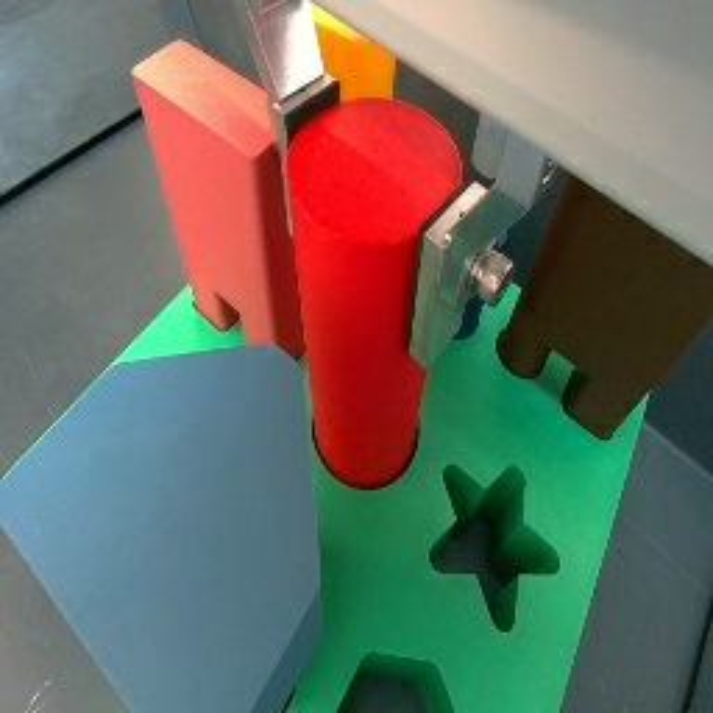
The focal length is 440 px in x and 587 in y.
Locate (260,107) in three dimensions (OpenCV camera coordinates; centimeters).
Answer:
(-3.1, -6.5, 15.1)

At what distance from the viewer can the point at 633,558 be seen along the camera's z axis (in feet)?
0.781

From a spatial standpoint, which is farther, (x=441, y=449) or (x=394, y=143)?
(x=441, y=449)

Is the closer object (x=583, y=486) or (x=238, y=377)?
(x=238, y=377)

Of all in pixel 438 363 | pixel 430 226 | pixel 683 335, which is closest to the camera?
pixel 430 226

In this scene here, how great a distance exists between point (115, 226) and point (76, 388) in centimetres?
11.1

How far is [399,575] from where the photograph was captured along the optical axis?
18.3cm

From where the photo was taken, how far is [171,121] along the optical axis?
15.7 cm

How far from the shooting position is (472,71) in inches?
2.91

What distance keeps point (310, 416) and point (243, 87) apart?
0.368 feet

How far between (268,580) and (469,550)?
182mm

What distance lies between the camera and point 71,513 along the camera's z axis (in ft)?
0.282

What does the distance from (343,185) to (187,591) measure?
0.276 ft

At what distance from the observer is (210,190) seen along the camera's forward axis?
164 mm

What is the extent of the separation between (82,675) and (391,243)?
217 mm

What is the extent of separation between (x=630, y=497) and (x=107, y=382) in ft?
0.907

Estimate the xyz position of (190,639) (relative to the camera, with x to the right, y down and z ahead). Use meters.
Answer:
(-0.028, 0.038, 0.077)

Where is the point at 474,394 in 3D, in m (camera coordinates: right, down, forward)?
(0.065, 0.015, 0.222)

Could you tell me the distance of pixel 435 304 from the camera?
11.9 cm

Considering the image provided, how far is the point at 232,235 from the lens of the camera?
0.171 m

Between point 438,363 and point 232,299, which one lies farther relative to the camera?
point 438,363

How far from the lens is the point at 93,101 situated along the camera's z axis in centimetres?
37.7

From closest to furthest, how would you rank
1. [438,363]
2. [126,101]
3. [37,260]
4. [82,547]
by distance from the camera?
[82,547] < [438,363] < [37,260] < [126,101]
